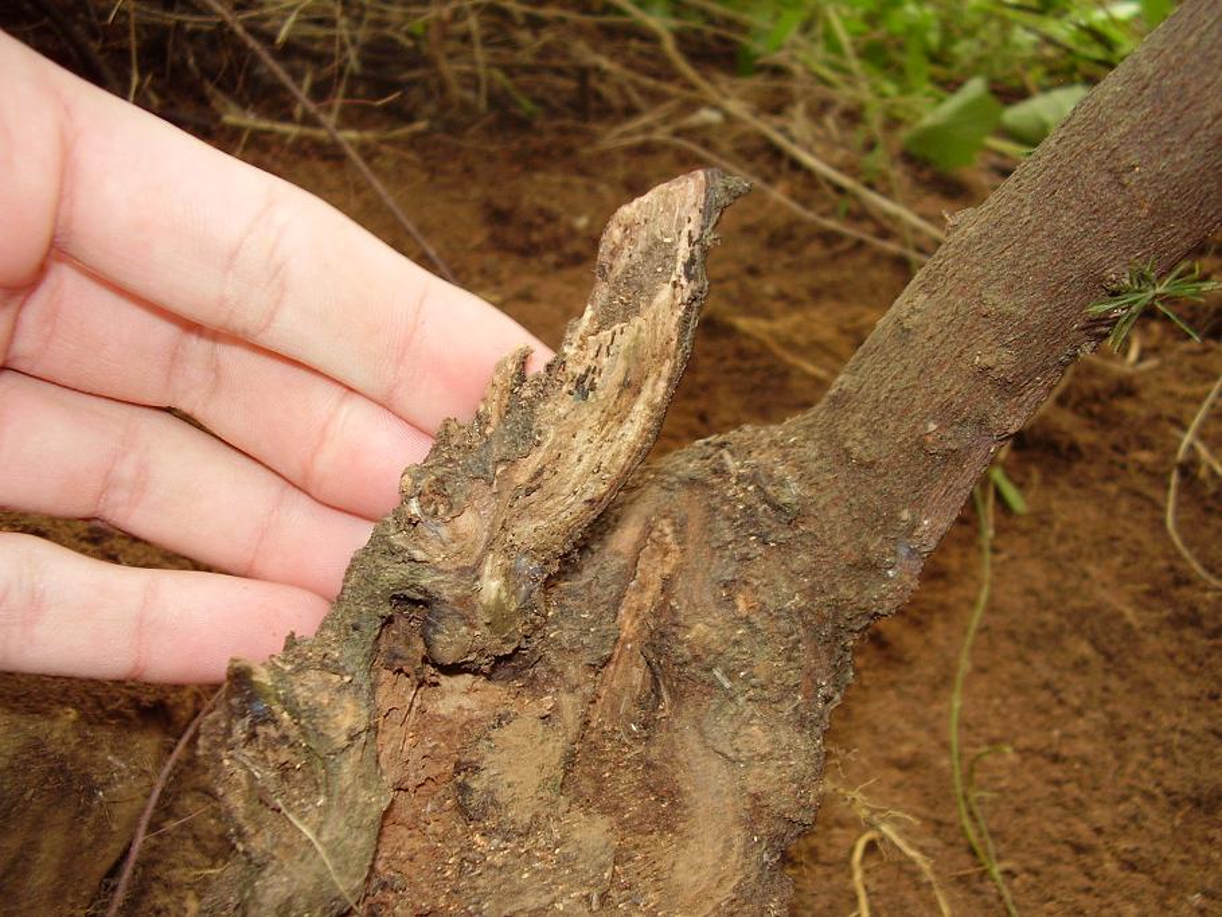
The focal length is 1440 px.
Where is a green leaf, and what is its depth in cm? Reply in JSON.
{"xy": [956, 127], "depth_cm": 36.7}
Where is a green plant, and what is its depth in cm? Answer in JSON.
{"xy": [1148, 296], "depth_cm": 19.5}
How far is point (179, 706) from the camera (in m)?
0.27
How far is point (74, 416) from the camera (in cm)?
25.5
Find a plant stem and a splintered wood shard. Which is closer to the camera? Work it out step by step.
Plant stem: at (963, 667), depth ≈ 27.7 cm
Splintered wood shard: at (459, 558), depth ≈ 21.5 cm
Depths: 21.5 < 27.7
Answer: splintered wood shard
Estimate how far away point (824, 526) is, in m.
0.23
